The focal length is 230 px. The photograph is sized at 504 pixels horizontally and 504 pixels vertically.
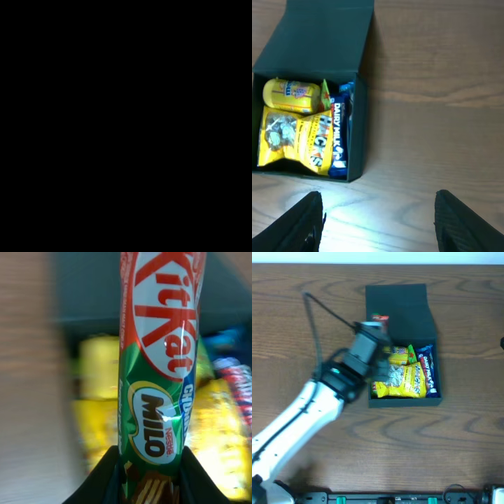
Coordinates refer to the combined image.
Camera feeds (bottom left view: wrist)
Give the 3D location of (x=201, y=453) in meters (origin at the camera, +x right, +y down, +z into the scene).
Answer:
(0.065, 0.066, 0.192)

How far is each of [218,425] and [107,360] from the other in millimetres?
115

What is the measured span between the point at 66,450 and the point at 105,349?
0.387ft

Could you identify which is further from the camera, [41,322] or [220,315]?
[41,322]

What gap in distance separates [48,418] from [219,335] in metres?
0.20

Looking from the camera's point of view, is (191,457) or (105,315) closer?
(191,457)

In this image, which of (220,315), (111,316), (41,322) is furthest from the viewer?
(41,322)

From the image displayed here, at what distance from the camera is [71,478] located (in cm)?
23.4

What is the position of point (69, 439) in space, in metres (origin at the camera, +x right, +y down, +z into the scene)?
(-0.057, 0.064, 0.240)

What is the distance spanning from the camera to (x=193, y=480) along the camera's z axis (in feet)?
0.21

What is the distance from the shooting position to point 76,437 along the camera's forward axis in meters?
0.24

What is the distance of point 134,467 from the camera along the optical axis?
6.7 centimetres

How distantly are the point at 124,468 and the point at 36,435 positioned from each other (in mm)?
190

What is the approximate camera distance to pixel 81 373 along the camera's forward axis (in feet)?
0.64

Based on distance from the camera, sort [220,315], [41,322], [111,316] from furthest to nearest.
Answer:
[41,322]
[220,315]
[111,316]

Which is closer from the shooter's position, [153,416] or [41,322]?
[153,416]

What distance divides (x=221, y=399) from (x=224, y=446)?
1.69 inches

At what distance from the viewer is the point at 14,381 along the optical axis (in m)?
0.24

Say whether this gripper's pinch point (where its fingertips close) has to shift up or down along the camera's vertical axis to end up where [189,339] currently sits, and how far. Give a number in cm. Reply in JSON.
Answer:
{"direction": "up", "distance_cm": 4.4}

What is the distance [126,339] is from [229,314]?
18.8 centimetres

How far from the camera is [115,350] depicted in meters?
0.19

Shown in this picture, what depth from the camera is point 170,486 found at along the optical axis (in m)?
0.07

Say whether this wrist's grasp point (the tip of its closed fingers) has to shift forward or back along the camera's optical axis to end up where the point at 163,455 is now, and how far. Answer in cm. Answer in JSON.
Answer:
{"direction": "back", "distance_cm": 3.0}

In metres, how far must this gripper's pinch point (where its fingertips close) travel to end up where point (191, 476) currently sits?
0.03

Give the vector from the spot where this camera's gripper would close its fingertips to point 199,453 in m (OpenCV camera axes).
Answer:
(0.055, 0.031, 0.096)

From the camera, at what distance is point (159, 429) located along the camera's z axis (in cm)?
6.3

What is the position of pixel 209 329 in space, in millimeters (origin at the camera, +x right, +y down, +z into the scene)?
(89, -52, 235)
